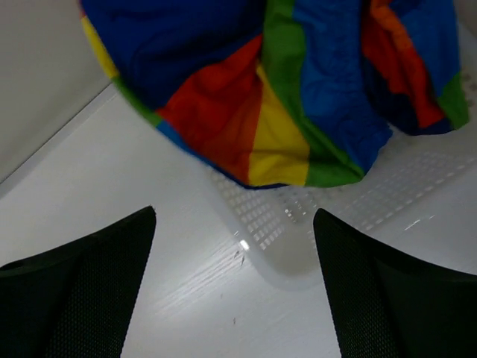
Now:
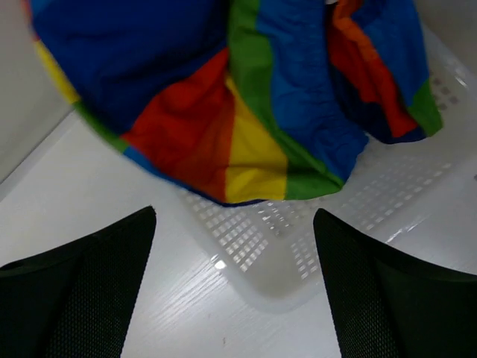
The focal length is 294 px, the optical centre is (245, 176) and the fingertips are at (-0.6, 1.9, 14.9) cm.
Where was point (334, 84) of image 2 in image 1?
[364, 74]
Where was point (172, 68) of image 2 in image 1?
[208, 51]
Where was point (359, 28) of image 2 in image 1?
[396, 17]
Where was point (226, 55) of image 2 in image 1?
[259, 42]
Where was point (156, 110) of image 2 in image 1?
[190, 89]
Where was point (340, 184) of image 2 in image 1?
[360, 175]
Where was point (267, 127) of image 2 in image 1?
[293, 115]
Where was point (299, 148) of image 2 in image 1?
[323, 136]
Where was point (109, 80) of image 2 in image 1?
[148, 57]
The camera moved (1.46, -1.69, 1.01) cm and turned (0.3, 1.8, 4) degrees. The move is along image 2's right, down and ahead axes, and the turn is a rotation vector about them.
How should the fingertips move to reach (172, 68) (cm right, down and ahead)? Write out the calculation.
In image 1: (208, 51)
Lens distortion: small
Without the rotation = (208, 51) rotated by (-0.3, -1.8, -4) degrees = (190, 55)
Parallax in x = 190 - 172 = 18 px
Pixels from centre = 190 - 245 = -55 px
Depth = (focal length * move right - pixels from centre * move ahead) / parallax = (294 * 1.46 - (-55) * 1.01) / 18 = (429.24 - (-55.55)) / 18 = 484.79 / 18 = 26.9 cm
Right of the camera = (x - centre x) * depth / focal length = (172 - 245) * 26.9 / 294 = -6.7 cm
Down from the camera = (y - centre y) * depth / focal length = (68 - 176) * 26.9 / 294 = -9.9 cm
From the fingertips = (right, down, depth) - fingertips = (-6.7, -9.9, 26.9) - (-0.6, 1.9, 14.9) = (-6.1, -11.8, 12.0) cm
Between the fingers? no
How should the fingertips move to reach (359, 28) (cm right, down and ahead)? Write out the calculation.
In image 1: (396, 17)
Lens distortion: small
Without the rotation = (396, 17) rotated by (-0.3, -1.8, -4) degrees = (373, 12)
Parallax in y = 12 - 28 = -16 px
Pixels from centre = 12 - 176 = -164 px
Depth = (focal length * move down - pixels from centre * move ahead) / parallax = (294 * (-1.69) - (-164) * 1.01) / (-16) = (-496.86 - (-165.64)) / (-16) = -331.22 / (-16) = 20.7 cm
Right of the camera: about 8.2 cm
Down from the camera: about -10.6 cm
From the fingertips = (right, down, depth) - fingertips = (8.2, -10.6, 20.7) - (-0.6, 1.9, 14.9) = (8.8, -12.5, 5.8) cm
Between the fingers? no
